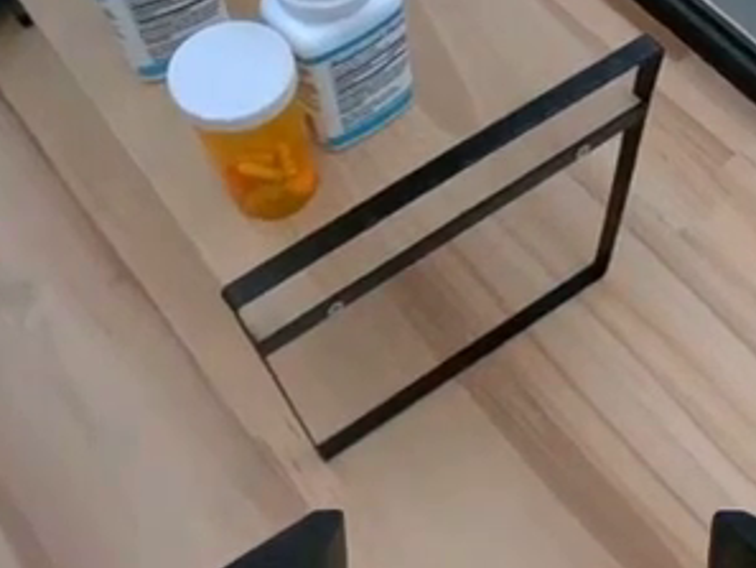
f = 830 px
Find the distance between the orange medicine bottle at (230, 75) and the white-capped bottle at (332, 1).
roughly 2 inches
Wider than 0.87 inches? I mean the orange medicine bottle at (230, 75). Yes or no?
yes
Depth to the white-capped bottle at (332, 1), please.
roughly 11 inches
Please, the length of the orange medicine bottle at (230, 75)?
roughly 3 inches
